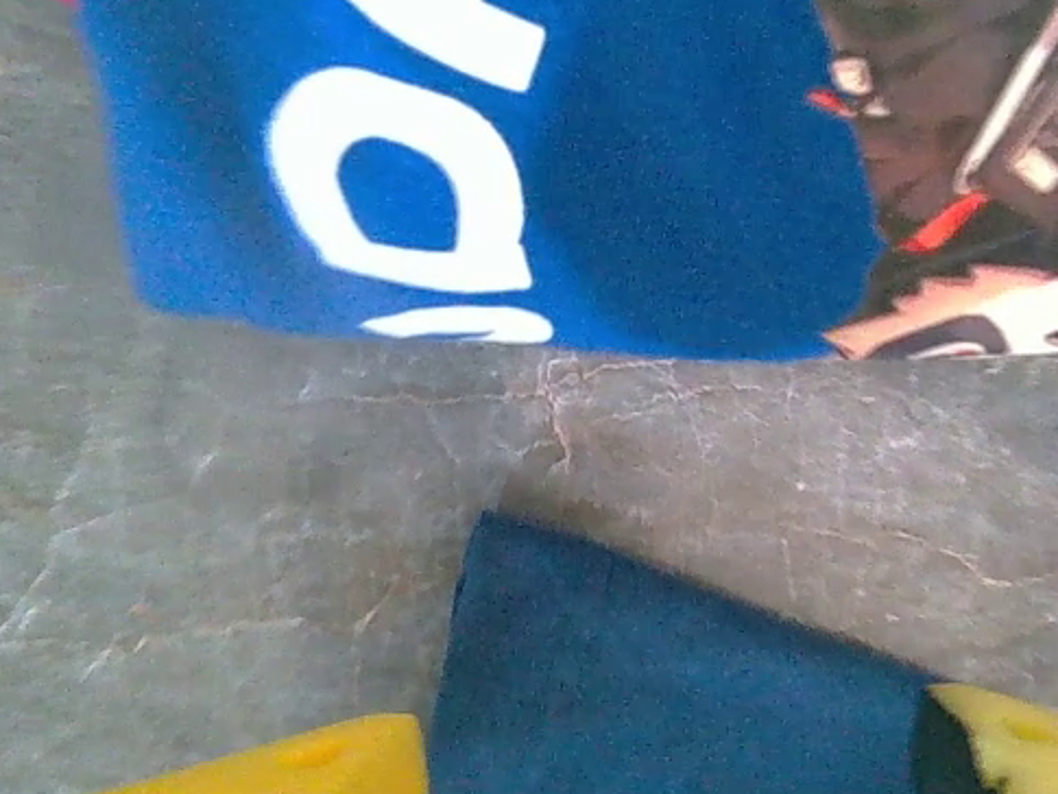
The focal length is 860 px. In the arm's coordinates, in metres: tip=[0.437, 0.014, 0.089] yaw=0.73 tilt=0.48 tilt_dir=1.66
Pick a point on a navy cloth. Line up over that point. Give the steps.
Navy cloth: at (662, 760)
Going straight down, the gripper lands at: (556, 572)
Error right in the picture ≈ 0.020 m
Error up in the picture ≈ -0.039 m
Picture right, in the arm's axes = (cos(yaw), sin(yaw)) = (cos(0.73), sin(0.73)) = (0.745, 0.667)
Picture up, in the arm's axes = (-sin(yaw), cos(yaw)) = (-0.667, 0.745)
Move = error right × picture right + error up × picture up = 0.020 × (0.745, 0.667) + (-0.039) × (-0.667, 0.745) = (0.041, -0.016) m
Goal = tip + move = (0.437, 0.014) + (0.041, -0.016) = (0.478, -0.002) m
Distance to move = √(0.041² + (-0.016)²) = 0.044 m
Lined up before moving (within 0.02 m)? 0.044 ≥ 0.02, so no
